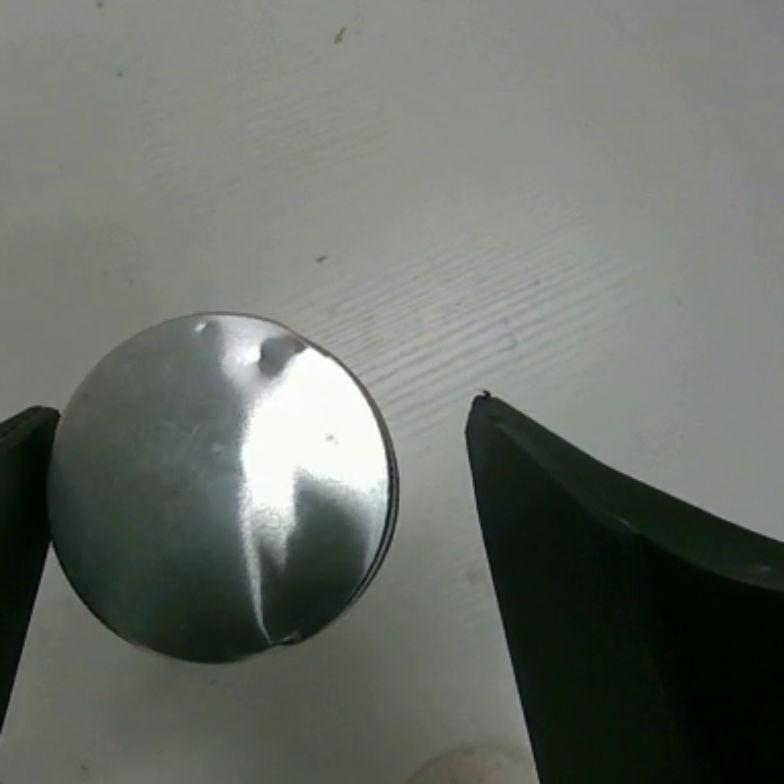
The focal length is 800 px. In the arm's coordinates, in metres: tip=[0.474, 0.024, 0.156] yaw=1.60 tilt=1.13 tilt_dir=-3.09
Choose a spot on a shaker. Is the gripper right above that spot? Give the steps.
Shaker: pixel (222, 485)
Where the gripper would land: (264, 422)
Error right in the image ≈ -0.004 m
Error up in the image ≈ -0.013 m
Image right, in the arm's axes = (cos(yaw), sin(yaw)) = (cos(1.60), sin(1.60)) = (-0.029, 1.000)
Image up, in the arm's axes = (-sin(yaw), cos(yaw)) = (-1.000, -0.029)
Move = error right × image right + error up × image up = -0.004 × (-0.029, 1.000) + (-0.013) × (-1.000, -0.029) = (0.013, -0.004) m
New position = tip + move = (0.474, 0.024) + (0.013, -0.004) = (0.487, 0.020) m
Length of the move = √(0.013² + (-0.004)²) = 0.014 m
Lined up (within 0.02 m)? 0.014 < 0.02, so yes
